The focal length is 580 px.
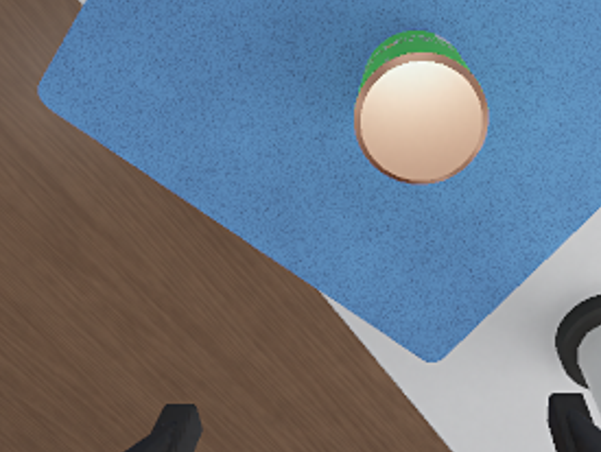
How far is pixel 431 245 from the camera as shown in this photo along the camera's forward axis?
45.9 cm

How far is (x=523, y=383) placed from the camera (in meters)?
0.503

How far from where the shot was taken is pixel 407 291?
480 millimetres

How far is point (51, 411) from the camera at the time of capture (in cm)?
152.7

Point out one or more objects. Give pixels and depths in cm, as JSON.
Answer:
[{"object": "can", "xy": [420, 110], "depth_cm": 30.6}]

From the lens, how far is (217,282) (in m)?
1.306

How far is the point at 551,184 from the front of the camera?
0.422m

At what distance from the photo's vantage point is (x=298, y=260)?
48.2 cm
